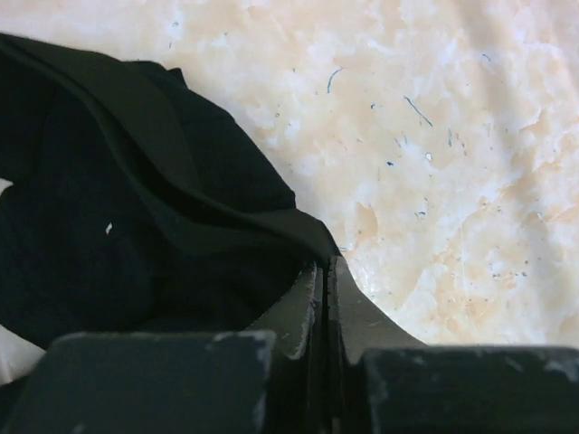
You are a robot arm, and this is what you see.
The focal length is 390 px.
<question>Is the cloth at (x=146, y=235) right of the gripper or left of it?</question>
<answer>For the cloth at (x=146, y=235), it's left.</answer>
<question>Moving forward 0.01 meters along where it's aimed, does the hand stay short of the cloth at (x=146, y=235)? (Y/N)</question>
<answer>Y</answer>
